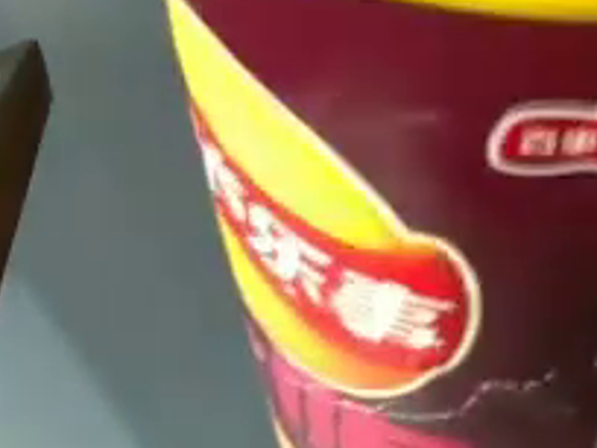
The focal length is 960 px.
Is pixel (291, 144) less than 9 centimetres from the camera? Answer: yes
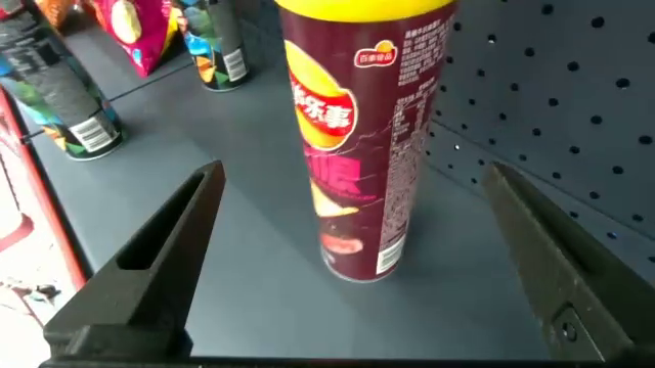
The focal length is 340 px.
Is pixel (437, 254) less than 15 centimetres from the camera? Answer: no
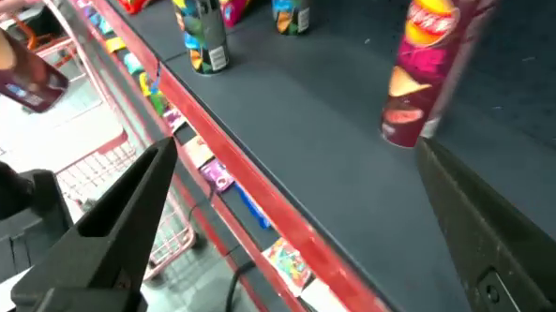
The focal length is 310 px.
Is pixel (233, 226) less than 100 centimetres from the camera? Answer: yes
